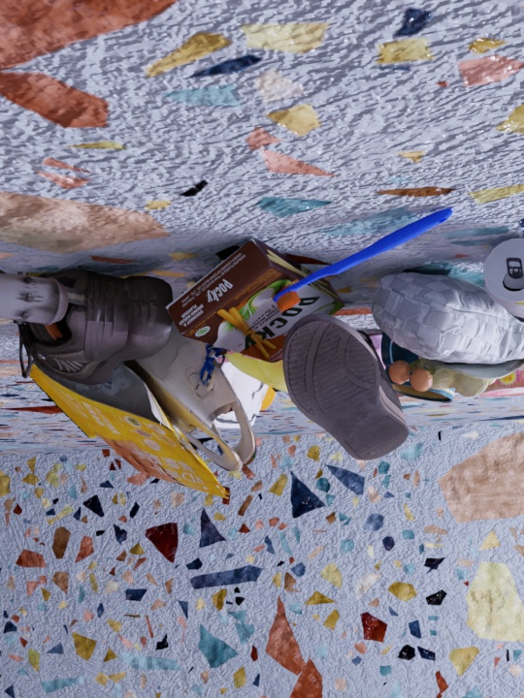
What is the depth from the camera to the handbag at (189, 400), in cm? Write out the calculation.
Opposite edges: (129, 363), (255, 452)
Real size across the line of sight ≈ 18.2 cm
Apparent size = √((255 - 129)² + (452 - 363)²) = 154 px
Focal length ≈ 890 px
Depth = focal length × real size / apparent size = 890 × 18.2 / 154 = 105.2 cm
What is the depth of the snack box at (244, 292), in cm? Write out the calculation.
Opposite edges: (205, 343), (309, 257)
Real size across the line of sight ≈ 12.8 cm
Apparent size = √((309 - 205)² + (343 - 257)²) = 135 px
Depth = focal length × real size / apparent size = 890 × 12.8 / 135 = 84.4 cm
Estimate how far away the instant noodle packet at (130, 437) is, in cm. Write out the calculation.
Opposite edges: (32, 366), (226, 495)
Real size across the line of sight ≈ 26.1 cm
Apparent size = √((226 - 32)² + (495 - 366)²) = 233 px
Depth = focal length × real size / apparent size = 890 × 26.1 / 233 = 99.7 cm
